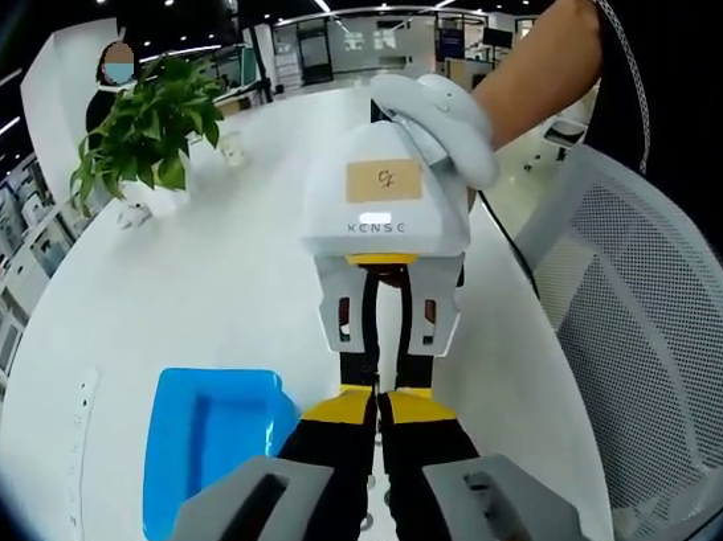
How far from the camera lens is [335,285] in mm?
163

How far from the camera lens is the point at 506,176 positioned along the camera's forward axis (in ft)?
6.150

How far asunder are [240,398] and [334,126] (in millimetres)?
775

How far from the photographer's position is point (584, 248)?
24.0 cm

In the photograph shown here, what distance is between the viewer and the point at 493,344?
23.3 cm

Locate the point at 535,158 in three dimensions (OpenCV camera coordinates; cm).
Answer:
(159.2, -103.9, 206.4)

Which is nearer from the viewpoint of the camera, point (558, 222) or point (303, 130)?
point (558, 222)

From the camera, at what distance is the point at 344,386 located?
0.541 feet

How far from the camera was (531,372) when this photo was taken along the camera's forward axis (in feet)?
0.675

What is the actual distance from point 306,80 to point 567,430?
619.1 cm

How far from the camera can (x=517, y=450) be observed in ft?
0.530

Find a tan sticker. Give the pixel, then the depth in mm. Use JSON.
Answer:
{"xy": [383, 181], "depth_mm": 89}

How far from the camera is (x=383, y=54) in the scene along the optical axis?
4.248 meters

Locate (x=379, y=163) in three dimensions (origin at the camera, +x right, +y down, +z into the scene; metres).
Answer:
(0.006, -0.036, 0.090)

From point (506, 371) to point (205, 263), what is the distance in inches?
15.91

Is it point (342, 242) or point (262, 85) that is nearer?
point (342, 242)

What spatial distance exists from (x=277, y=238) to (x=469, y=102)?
34.7 centimetres

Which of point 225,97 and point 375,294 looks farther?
point 225,97
